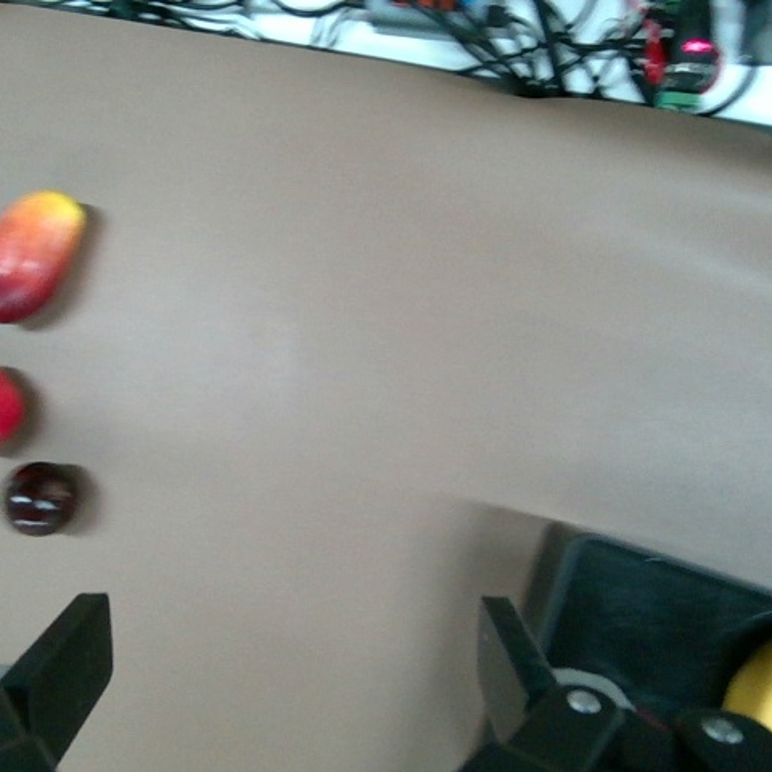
Q1. I need the width of the small dark fruit at [39, 497]. Round it.
A1. 6 centimeters

